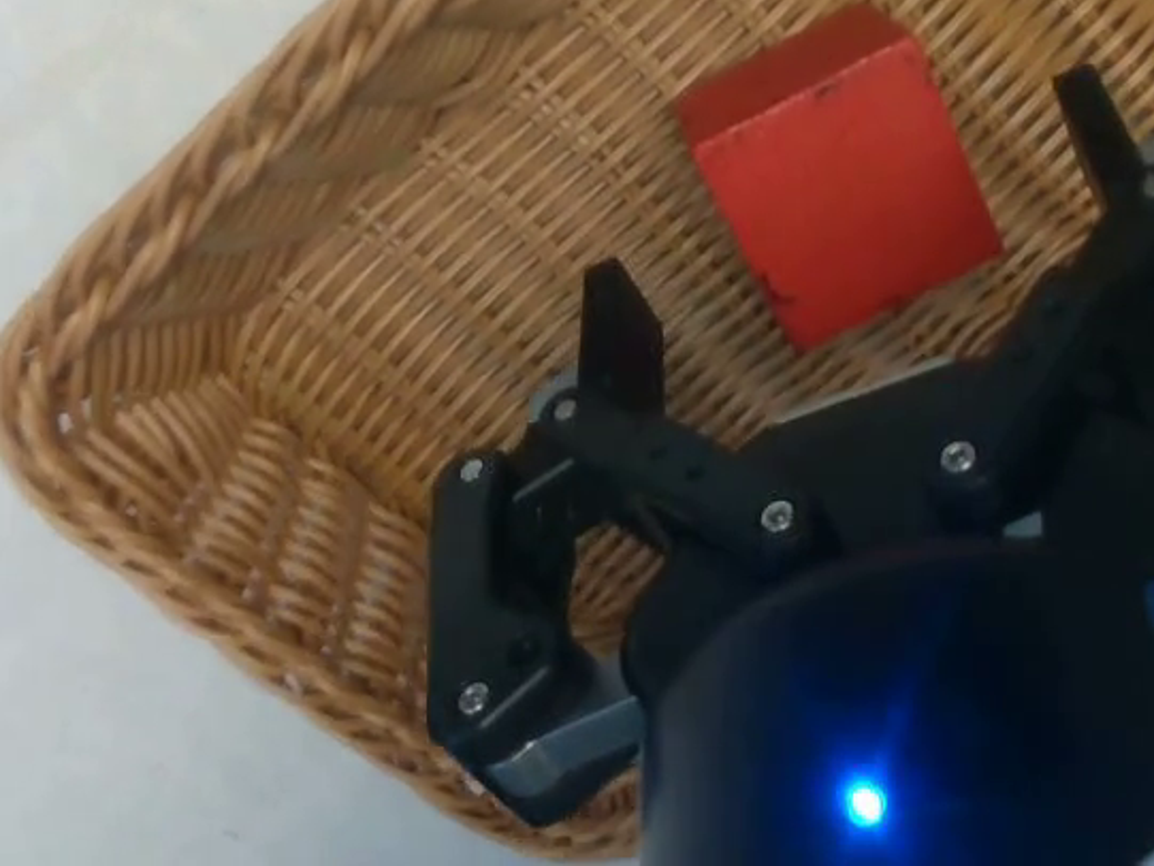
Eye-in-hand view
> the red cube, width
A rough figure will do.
0.05 meters
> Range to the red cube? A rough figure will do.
0.26 meters
